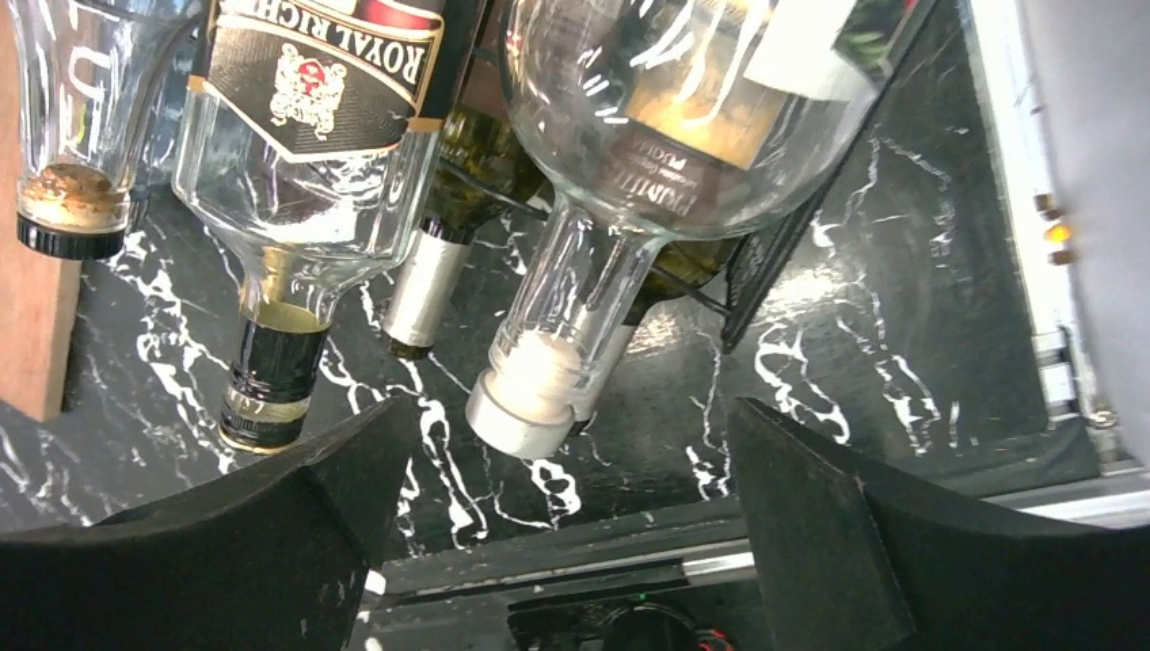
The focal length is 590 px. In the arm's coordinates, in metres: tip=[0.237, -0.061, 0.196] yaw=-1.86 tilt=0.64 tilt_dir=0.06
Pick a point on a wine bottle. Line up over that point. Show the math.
Wine bottle: pixel (324, 77)
Going straight down, the gripper lands at: (590, 372)
Offset right in the picture ≈ -0.066 m
Offset up in the picture ≈ 0.081 m
Picture right, in the arm's axes = (cos(yaw), sin(yaw)) = (cos(-1.86), sin(-1.86)) = (-0.285, -0.958)
Picture up, in the arm's axes = (-sin(yaw), cos(yaw)) = (0.958, -0.285)
Move = offset right * picture right + offset up * picture up = -0.066 * (-0.285, -0.958) + 0.081 * (0.958, -0.285) = (0.096, 0.040) m
Target = tip + move = (0.237, -0.061) + (0.096, 0.040) = (0.333, -0.021) m
Distance to move = sqrt(0.096^2 + 0.040^2) = 0.104 m
Lined up to begin with (within 0.02 m)? 0.104 >= 0.02, so no
